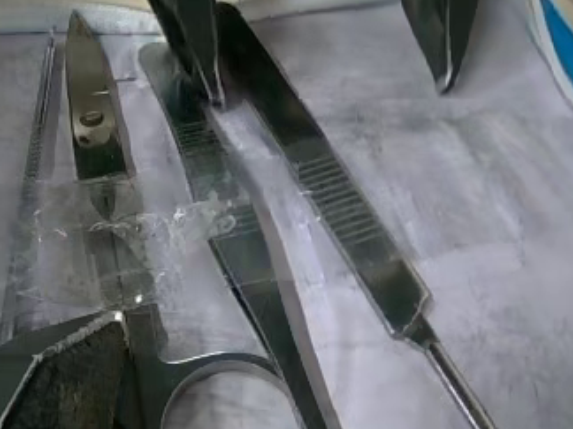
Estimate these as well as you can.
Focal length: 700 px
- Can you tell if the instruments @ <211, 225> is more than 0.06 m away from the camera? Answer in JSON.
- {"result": true}
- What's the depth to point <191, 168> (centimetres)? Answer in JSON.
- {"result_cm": 12.4}
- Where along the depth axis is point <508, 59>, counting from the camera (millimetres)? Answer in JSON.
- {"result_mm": 156}
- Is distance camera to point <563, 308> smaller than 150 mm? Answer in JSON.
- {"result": true}
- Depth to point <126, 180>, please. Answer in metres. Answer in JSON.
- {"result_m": 0.126}
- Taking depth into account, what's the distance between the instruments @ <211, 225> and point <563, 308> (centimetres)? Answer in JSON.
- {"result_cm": 5.9}
